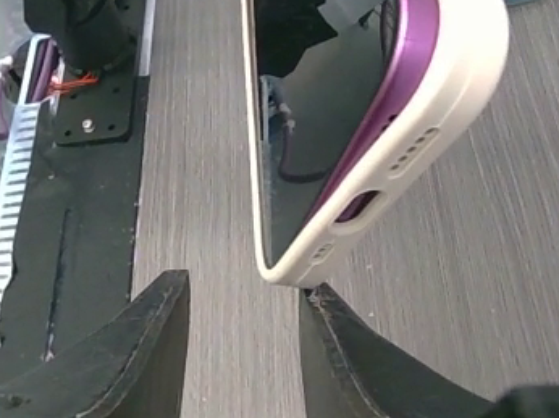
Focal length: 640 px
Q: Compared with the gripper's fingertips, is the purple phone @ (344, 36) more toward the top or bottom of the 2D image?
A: top
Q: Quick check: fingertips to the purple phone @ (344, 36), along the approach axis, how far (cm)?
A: 3.4
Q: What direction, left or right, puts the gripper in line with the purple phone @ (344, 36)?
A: right
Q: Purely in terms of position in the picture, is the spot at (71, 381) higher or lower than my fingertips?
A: lower
